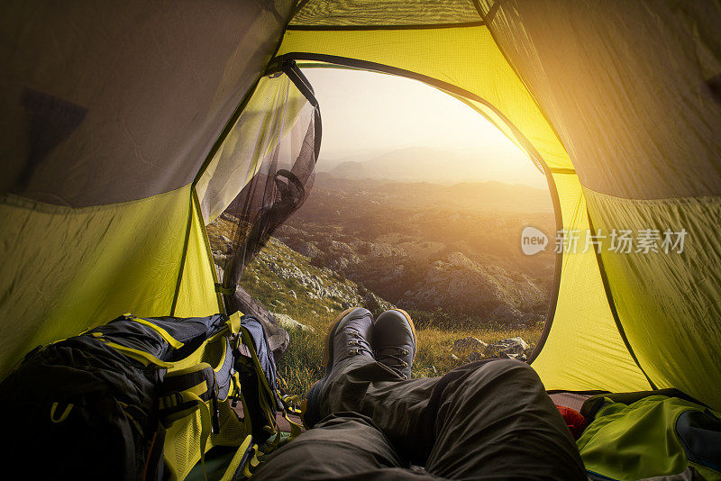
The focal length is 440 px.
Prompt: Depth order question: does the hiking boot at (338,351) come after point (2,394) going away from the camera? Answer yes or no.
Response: Yes.

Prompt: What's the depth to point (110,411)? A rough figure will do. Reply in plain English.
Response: 58 cm, roughly.

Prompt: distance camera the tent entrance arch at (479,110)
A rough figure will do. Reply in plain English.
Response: That's 106 cm.

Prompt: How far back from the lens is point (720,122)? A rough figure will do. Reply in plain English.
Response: It's roughly 52 cm from the lens.

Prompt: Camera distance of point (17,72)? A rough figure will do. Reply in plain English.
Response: I'd say 51 cm.

